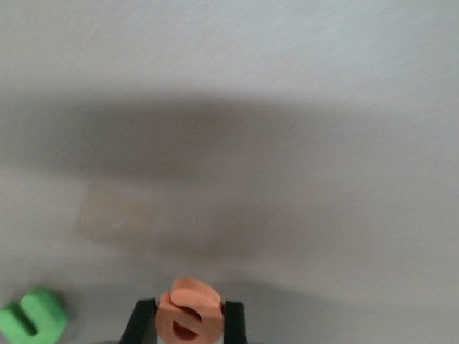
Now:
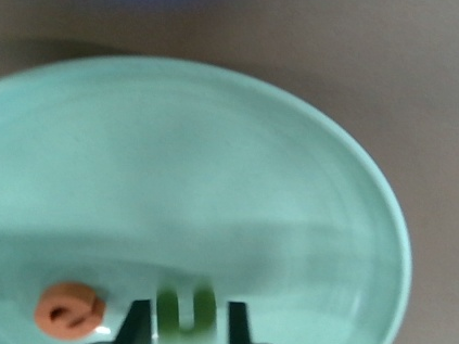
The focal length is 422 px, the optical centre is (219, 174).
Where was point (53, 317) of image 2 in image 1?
out of view
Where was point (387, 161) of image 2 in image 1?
out of view
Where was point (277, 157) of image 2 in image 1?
out of view
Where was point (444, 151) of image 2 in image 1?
out of view
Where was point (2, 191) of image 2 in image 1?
out of view
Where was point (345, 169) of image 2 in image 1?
out of view
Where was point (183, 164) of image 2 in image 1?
out of view
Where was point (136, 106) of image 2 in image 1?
out of view
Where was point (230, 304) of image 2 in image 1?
on the gripper
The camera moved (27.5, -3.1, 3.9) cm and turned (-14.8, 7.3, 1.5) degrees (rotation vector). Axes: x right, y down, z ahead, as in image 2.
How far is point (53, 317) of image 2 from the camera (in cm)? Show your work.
Same point in image 1: out of view, so can't triangulate
Estimated depth ≈ 16.9 cm
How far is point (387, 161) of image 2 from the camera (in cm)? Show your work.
Same point in image 1: out of view, so can't triangulate
Estimated depth ≈ 16.3 cm
